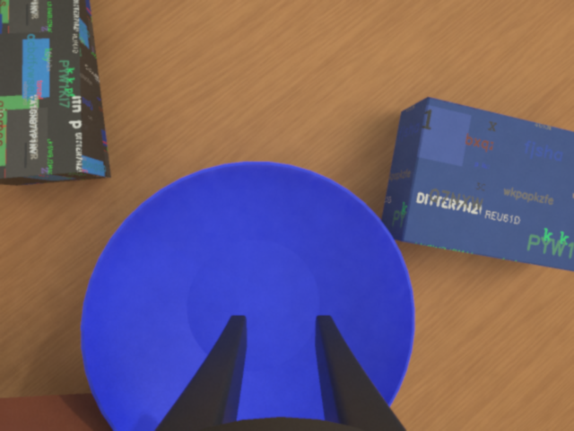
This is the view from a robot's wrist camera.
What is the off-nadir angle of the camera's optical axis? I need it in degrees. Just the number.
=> 8
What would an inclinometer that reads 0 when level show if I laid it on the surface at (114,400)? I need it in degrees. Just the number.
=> 72
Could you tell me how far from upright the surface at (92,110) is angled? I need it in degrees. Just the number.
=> 0
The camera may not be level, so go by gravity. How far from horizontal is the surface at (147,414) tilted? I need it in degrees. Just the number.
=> 52
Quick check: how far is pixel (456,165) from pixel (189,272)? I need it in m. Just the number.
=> 0.15
